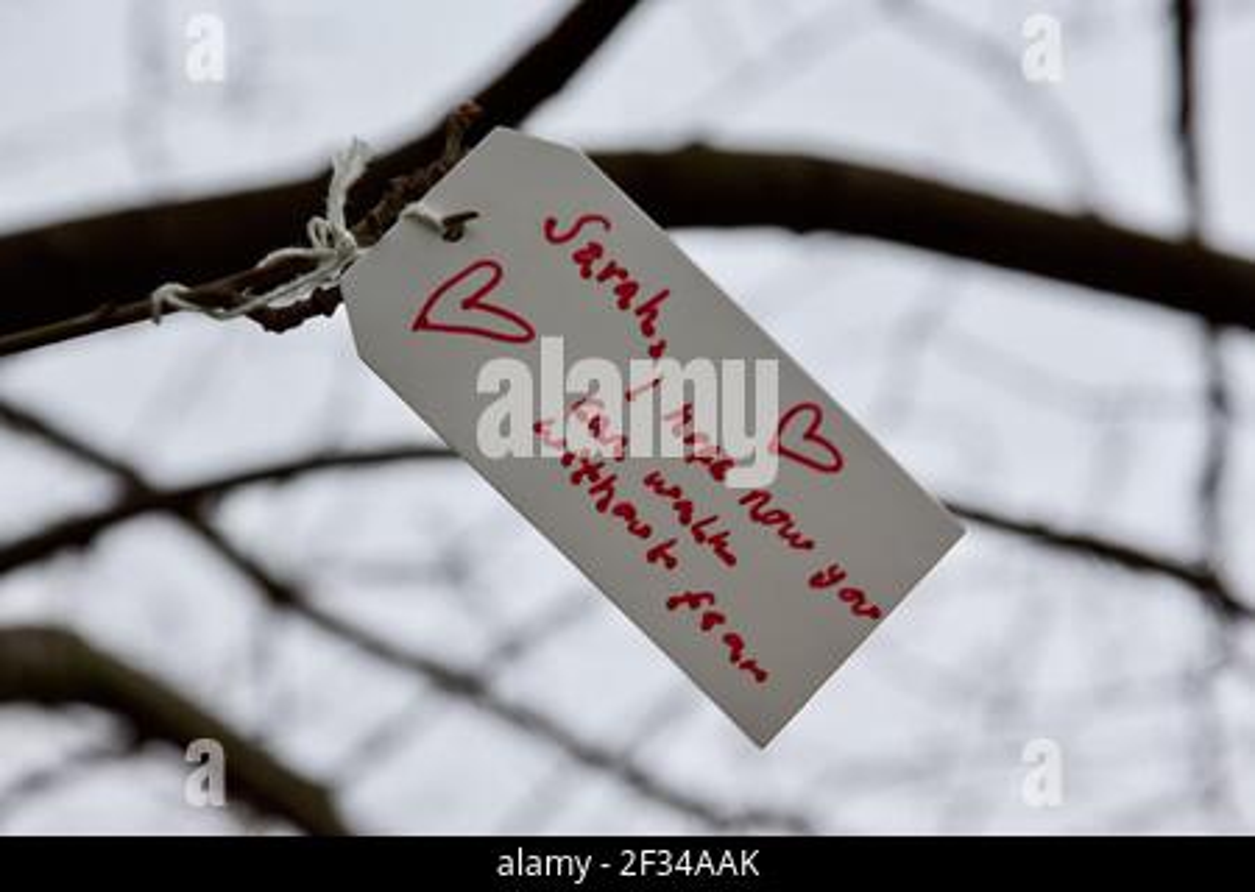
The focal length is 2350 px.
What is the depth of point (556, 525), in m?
0.45
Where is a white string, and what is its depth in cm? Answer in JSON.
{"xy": [319, 249], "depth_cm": 43.4}
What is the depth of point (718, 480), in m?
0.45
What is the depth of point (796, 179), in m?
0.59
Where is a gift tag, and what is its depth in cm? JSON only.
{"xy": [645, 425], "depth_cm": 44.9}
